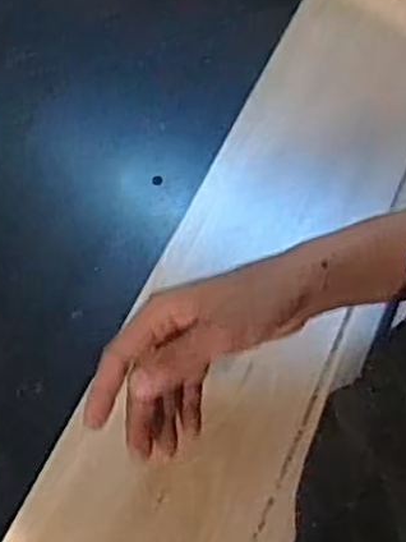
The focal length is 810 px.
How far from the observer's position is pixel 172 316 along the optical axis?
0.503 m

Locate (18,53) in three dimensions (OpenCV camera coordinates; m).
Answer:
(-0.180, -0.212, 0.770)

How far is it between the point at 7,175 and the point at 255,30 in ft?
0.949

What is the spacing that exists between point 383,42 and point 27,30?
34.7 cm

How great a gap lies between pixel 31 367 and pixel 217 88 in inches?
12.60

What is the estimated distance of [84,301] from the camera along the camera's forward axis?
660 millimetres

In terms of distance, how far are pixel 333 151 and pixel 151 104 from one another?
7.04 inches

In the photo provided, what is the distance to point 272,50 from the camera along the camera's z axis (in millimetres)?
773

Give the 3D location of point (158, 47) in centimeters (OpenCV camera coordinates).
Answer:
(-4.3, -22.0, 78.7)

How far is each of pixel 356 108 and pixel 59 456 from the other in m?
0.398

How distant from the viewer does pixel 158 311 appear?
50.5cm

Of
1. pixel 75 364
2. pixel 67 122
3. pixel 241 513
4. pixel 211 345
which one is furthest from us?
pixel 67 122

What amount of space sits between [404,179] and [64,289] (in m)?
0.301

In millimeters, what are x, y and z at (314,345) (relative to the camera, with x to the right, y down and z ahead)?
(83, 56, 615)

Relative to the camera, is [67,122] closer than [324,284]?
No

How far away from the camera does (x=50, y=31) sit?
78.7 centimetres

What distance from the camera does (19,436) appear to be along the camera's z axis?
0.608m

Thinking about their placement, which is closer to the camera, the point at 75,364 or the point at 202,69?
the point at 75,364

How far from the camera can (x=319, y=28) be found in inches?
30.45

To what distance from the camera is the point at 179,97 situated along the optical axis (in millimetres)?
760

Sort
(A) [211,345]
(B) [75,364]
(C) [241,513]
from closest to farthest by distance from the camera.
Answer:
(A) [211,345], (C) [241,513], (B) [75,364]

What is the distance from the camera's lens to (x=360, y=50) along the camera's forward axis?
0.763 metres

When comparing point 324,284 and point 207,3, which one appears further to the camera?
point 207,3
